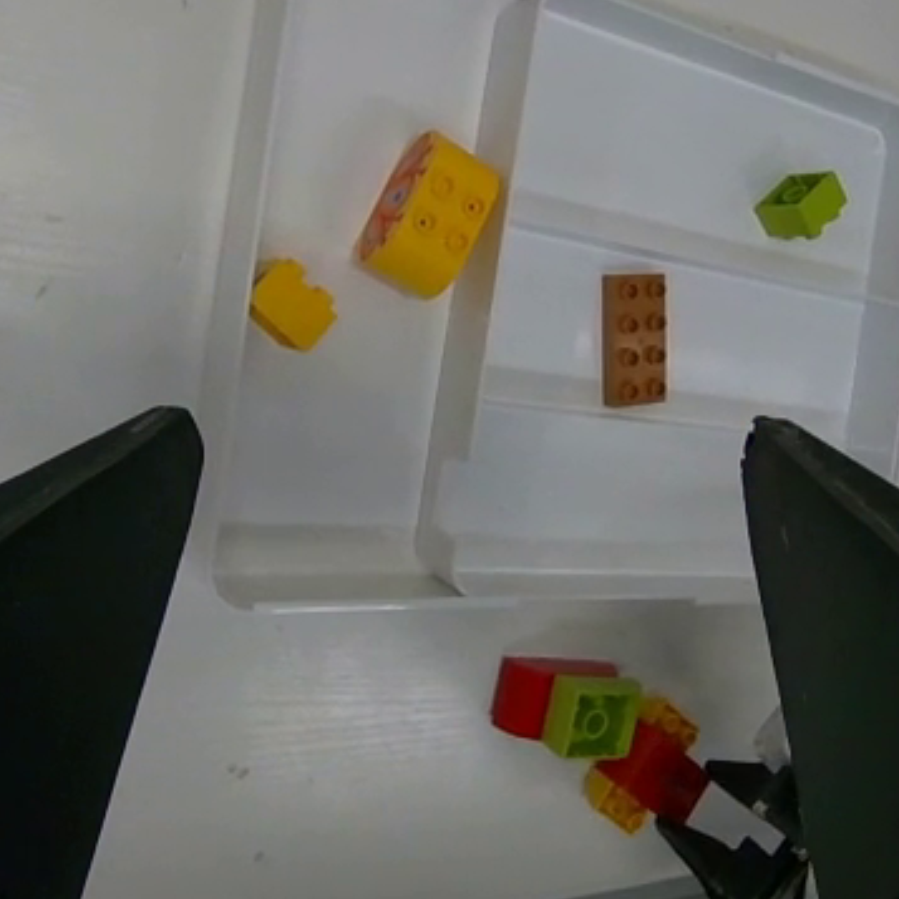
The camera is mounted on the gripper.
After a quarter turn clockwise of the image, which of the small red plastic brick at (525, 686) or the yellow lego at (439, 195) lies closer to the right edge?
the yellow lego

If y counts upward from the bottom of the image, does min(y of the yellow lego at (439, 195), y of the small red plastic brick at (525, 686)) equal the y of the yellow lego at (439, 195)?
no

